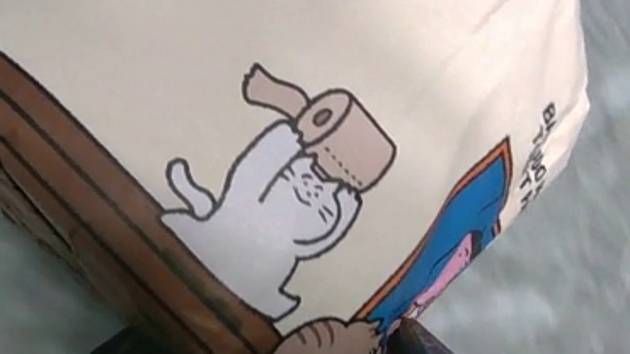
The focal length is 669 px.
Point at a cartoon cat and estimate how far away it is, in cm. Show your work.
Location: (250, 227)
Edge pixels: (204, 262), (311, 158)
Apparent size = √((311 - 204)² + (262 - 158)²) = 149 px
True size ≈ 2.2 cm
Distance from the camera = focal length × true size / apparent size = 669 × 2.2 / 149 = 9.9 cm
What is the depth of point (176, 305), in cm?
9.6
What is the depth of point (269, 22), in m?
0.100
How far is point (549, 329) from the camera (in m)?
0.291
